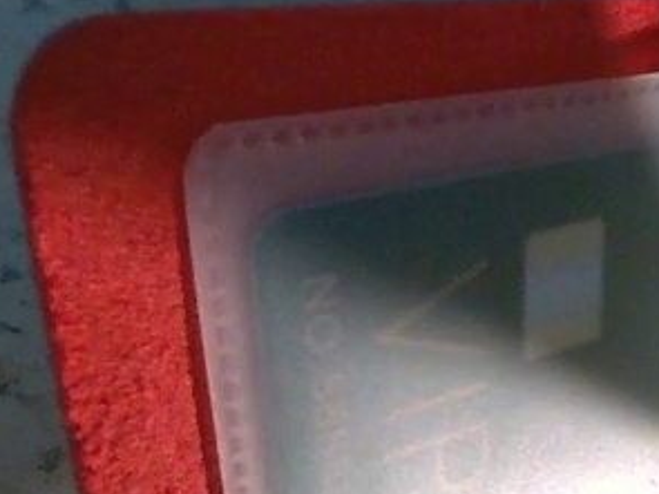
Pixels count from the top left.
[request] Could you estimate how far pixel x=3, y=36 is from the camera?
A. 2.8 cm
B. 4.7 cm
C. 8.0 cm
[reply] C
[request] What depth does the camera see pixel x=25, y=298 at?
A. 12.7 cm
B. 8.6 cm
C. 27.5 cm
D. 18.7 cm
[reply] B
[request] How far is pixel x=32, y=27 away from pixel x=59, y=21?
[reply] 0.2 cm
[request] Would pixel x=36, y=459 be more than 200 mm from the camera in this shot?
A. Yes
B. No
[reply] B
